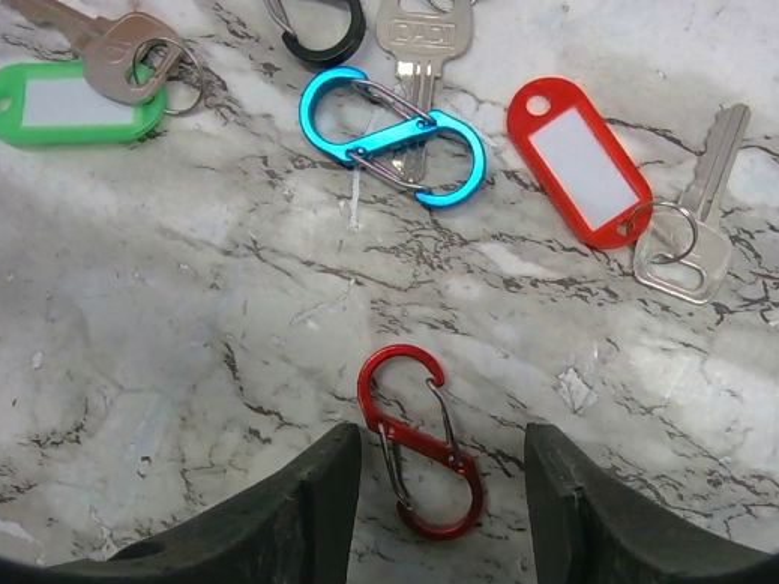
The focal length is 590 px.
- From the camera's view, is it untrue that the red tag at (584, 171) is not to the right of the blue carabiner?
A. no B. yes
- B
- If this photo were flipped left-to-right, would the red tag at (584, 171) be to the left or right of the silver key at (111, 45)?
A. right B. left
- B
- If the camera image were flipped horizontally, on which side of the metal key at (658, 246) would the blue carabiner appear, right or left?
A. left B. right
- B
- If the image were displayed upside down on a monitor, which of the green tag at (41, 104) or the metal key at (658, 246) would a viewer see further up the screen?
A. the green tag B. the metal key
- B
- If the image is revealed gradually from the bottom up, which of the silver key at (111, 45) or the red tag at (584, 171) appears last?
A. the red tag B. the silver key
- B
